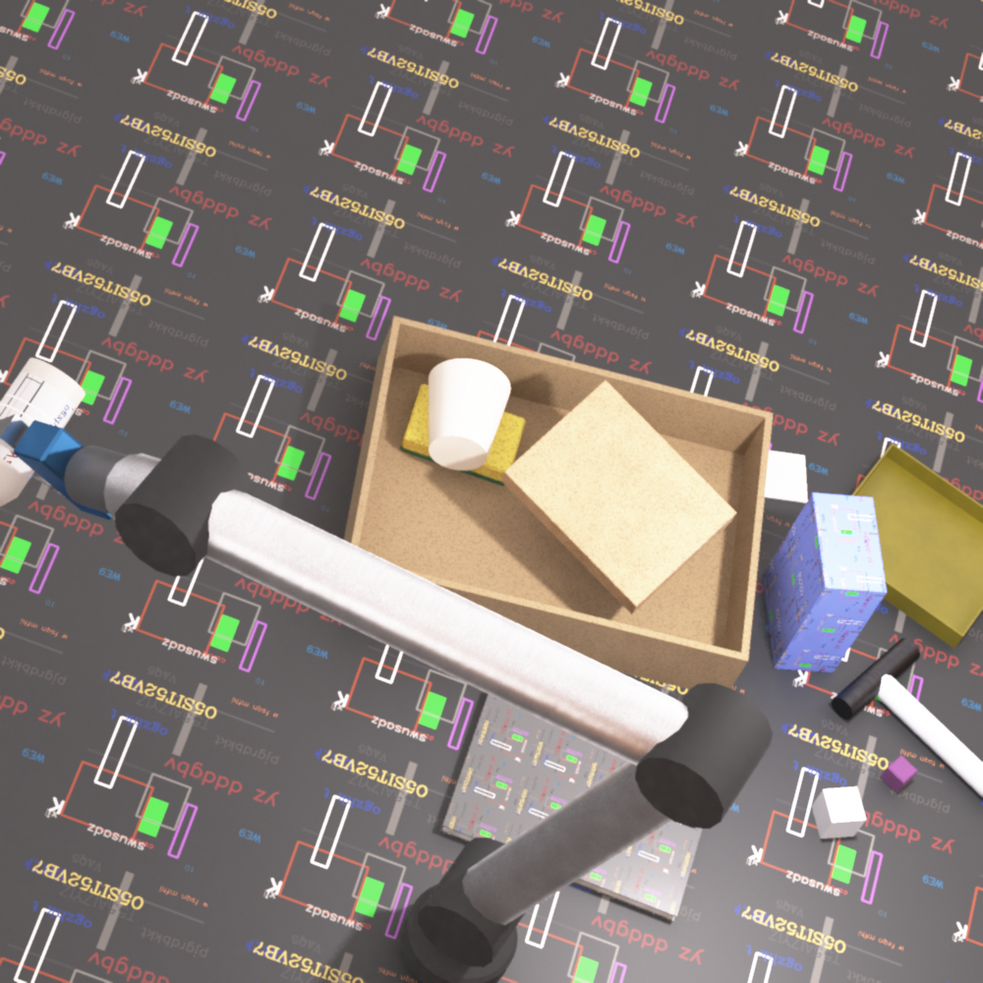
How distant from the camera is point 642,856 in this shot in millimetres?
3070

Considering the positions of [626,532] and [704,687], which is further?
[626,532]

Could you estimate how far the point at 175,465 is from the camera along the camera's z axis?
2.598 m

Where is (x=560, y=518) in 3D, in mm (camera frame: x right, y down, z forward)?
(67, 26, 3158)

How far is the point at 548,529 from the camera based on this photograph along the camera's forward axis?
3.257m

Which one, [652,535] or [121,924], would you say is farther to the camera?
[652,535]

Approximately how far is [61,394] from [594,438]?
60.9cm

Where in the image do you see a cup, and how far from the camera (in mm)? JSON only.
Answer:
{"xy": [464, 412], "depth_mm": 3217}

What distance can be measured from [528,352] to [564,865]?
71.1 centimetres

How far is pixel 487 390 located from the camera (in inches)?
127.36

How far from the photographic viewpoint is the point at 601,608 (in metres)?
3.221

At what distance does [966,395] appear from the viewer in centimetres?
348.7

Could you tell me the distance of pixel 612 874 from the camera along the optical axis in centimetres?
305.2

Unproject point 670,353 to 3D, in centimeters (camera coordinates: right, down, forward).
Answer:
(18.9, -14.5, 342.0)

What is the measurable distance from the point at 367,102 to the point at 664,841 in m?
0.911

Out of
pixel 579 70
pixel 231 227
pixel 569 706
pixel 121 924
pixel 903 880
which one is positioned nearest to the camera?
pixel 569 706

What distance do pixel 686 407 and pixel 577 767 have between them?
42.2 cm

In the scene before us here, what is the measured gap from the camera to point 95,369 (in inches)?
127.26
